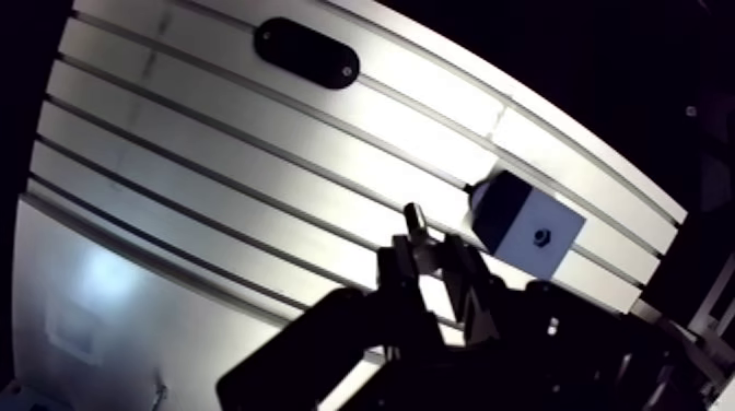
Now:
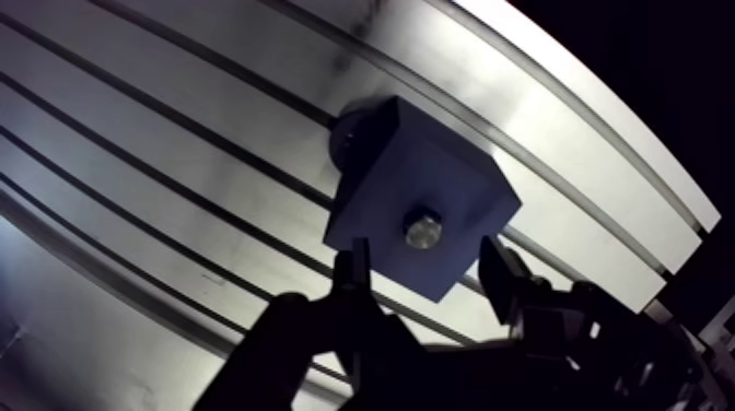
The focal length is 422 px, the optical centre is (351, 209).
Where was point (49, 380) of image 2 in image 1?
out of view
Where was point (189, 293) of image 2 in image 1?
hidden
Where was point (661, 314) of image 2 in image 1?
[650, 315]
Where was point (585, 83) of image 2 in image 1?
[602, 149]
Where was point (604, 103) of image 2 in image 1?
[612, 158]
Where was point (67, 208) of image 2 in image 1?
[249, 268]
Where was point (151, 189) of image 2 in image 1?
[339, 245]
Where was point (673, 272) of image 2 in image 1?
[663, 253]
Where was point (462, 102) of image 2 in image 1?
[541, 170]
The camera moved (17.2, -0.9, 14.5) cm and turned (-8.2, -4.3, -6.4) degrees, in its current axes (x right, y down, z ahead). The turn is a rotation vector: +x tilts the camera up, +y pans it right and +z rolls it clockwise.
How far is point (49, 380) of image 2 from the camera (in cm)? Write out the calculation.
In image 1: out of view, so can't triangulate
Depth by eye: about 42.2 cm
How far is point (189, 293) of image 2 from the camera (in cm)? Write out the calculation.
In image 1: hidden, so can't triangulate
Depth by eye: about 33.6 cm
